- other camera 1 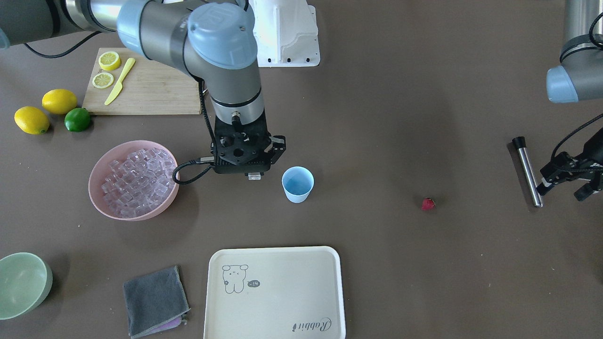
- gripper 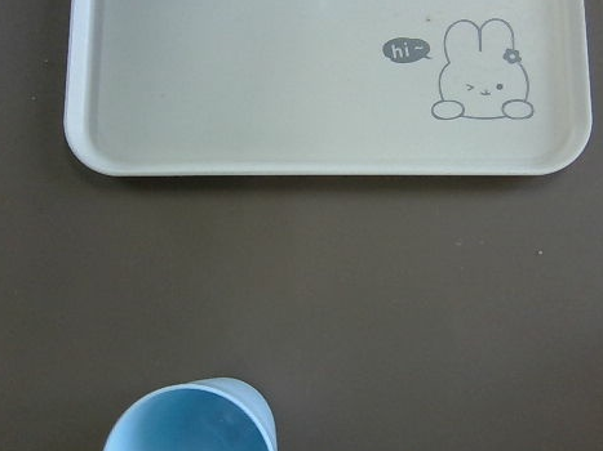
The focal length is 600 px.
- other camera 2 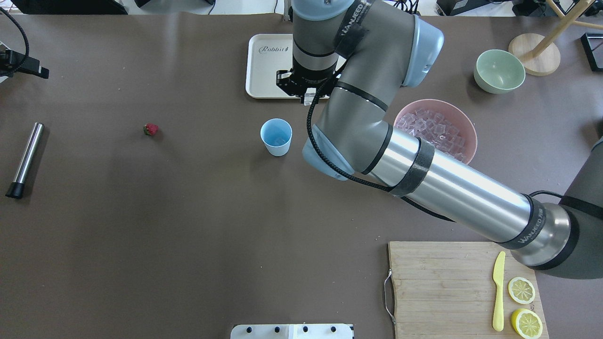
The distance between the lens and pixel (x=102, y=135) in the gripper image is 36.4 cm.
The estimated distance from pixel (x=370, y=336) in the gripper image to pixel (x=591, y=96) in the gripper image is 19.4 cm.
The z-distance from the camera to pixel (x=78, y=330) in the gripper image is 35.4 cm.
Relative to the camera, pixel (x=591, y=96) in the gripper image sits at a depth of 34.8 cm.
